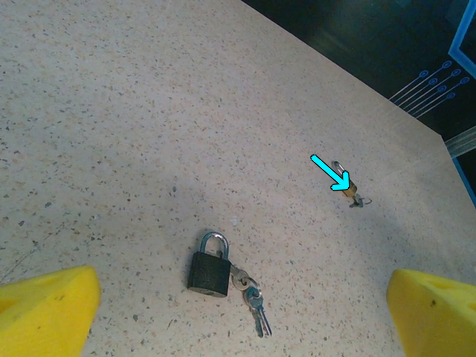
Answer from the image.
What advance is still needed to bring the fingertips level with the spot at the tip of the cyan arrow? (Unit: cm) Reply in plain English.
Depth-wise, along the approach, the spot at the tip of the cyan arrow lies in front of the fingers by 28.1 cm.
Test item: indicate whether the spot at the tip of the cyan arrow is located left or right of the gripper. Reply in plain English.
The spot at the tip of the cyan arrow lies to the gripper's right.
